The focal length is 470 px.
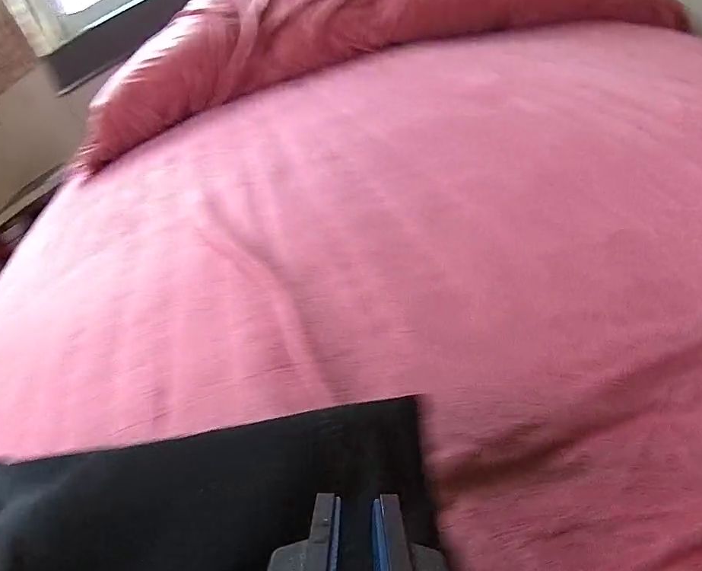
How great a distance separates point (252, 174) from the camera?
0.54m

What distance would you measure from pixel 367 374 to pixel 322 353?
1.40 inches

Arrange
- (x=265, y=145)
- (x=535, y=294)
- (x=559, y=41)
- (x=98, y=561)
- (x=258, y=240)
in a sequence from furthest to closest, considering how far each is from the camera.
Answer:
(x=559, y=41) > (x=265, y=145) > (x=258, y=240) > (x=535, y=294) > (x=98, y=561)

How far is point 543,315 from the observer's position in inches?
10.06

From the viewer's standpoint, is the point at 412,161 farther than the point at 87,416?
Yes

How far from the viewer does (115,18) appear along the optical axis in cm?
133.2

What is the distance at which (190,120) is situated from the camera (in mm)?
943

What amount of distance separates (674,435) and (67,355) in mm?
460

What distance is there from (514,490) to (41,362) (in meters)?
0.42

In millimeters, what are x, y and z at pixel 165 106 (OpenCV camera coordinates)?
(-395, -407, 921)

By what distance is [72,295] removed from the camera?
463mm

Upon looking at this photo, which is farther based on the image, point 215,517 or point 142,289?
point 142,289

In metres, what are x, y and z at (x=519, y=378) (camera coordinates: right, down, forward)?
(0.086, 0.045, 0.226)

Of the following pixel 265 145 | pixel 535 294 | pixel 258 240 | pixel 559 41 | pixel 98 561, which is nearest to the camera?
pixel 98 561

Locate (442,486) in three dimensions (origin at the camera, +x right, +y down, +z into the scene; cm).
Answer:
(4.1, 8.9, 19.3)

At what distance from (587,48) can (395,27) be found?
0.41 meters

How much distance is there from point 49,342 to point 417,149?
0.42m

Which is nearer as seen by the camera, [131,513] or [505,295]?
[131,513]

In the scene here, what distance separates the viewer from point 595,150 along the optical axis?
1.304 feet

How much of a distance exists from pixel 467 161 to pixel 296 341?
0.25 metres

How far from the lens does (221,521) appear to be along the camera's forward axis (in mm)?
137

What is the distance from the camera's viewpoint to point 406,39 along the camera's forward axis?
0.95 meters

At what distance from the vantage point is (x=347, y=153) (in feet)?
1.67
